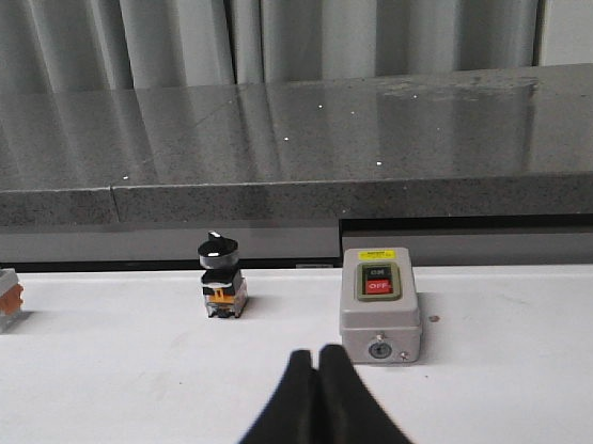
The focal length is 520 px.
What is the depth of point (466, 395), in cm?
36.0
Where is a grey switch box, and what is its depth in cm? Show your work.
Location: (378, 301)
Edges: (341, 305), (418, 305)
Size in the image = 418 - 341 = 77 px
Physical size ≈ 5.5 cm
Depth = focal length × physical size / size in the image = 520 × 5.5 / 77 = 37.1 cm
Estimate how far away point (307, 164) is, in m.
0.542
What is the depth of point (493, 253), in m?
0.517
